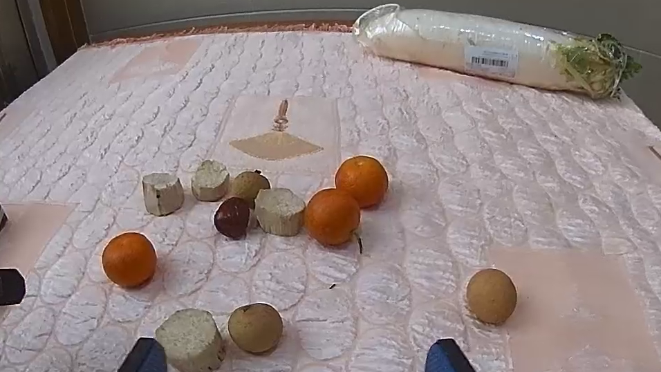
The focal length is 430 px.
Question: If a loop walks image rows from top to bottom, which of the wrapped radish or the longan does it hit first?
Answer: the wrapped radish

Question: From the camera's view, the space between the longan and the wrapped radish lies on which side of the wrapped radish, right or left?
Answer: left

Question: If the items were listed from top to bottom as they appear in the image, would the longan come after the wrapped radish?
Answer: yes

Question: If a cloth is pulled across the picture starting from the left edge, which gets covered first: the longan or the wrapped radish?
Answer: the longan

